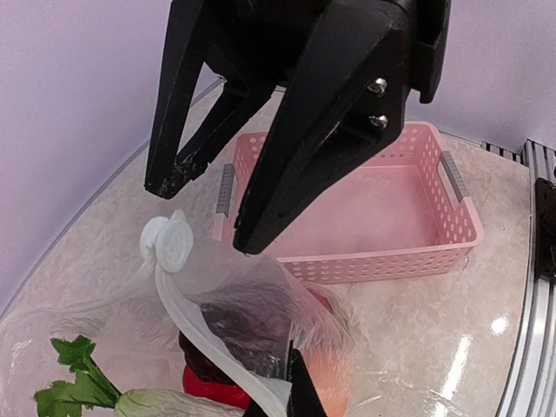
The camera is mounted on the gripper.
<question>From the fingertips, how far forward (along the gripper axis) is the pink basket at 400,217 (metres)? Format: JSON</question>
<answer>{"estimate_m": 0.294}</answer>
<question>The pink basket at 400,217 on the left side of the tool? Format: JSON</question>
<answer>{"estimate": false}</answer>
